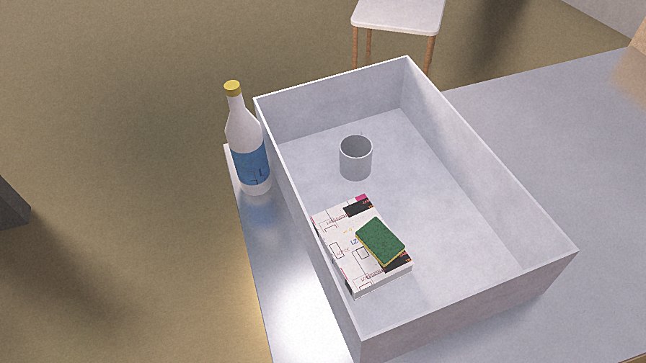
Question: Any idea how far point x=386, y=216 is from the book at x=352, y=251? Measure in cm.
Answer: 14

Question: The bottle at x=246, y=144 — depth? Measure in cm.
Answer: 90

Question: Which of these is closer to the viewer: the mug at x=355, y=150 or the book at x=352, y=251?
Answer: book

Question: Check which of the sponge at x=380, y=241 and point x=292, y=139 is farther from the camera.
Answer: point x=292, y=139

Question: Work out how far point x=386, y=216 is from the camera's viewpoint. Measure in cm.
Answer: 98

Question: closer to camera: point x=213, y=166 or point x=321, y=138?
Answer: point x=321, y=138

